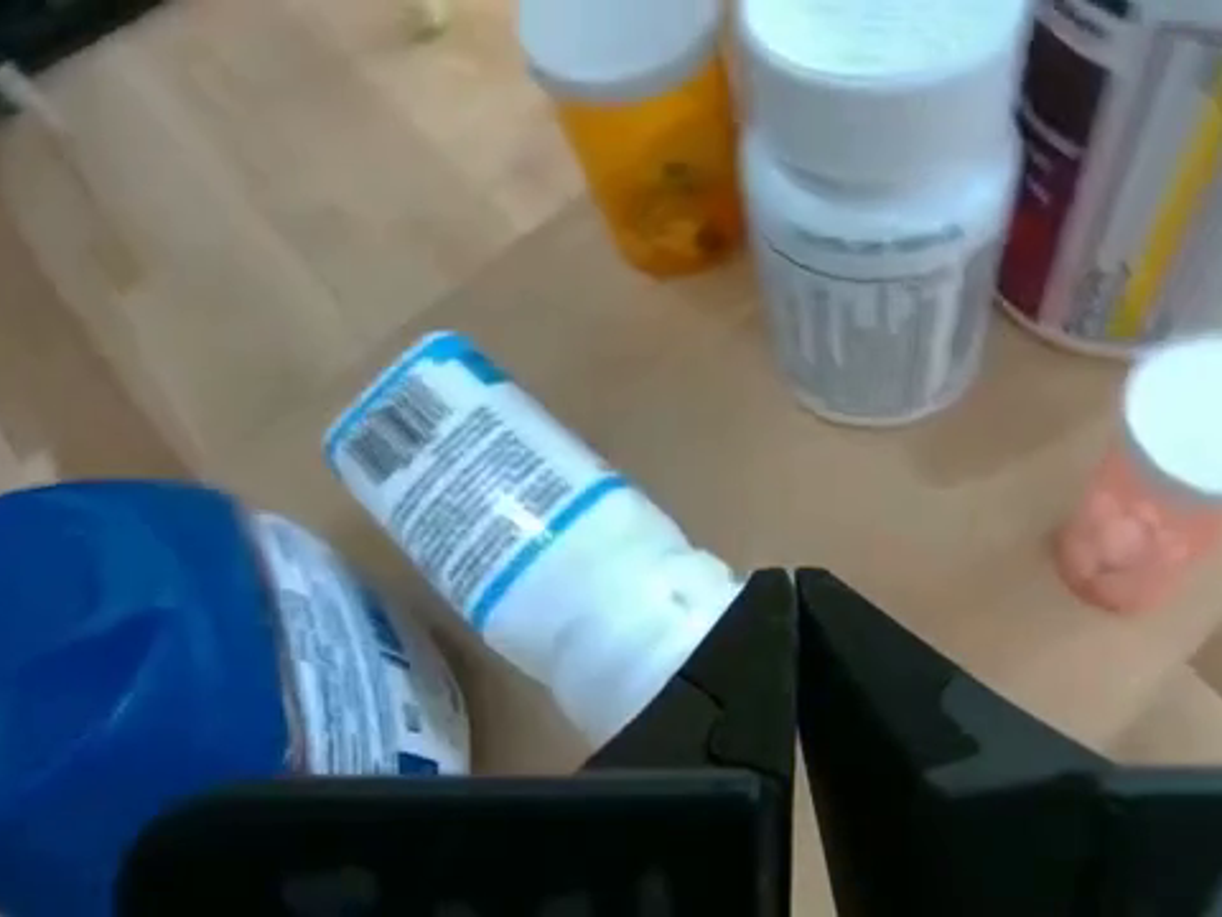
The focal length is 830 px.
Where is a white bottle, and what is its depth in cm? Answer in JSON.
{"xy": [879, 77], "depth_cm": 11.6}
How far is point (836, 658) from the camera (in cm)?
7.9
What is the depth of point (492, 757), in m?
0.18
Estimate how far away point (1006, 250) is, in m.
0.18
